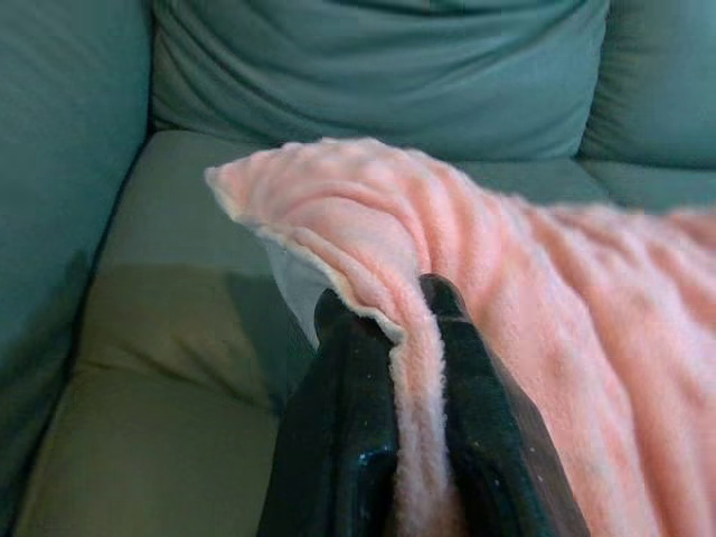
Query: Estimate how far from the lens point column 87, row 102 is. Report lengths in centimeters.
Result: about 31.6 centimeters
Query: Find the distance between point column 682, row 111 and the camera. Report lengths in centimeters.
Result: about 55.9 centimeters
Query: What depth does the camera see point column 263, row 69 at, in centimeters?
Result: about 41.2 centimeters
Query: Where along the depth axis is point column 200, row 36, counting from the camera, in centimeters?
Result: about 40.9 centimeters
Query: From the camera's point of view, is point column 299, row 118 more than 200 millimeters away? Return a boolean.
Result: true
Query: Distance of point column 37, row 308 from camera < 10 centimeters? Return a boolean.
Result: false
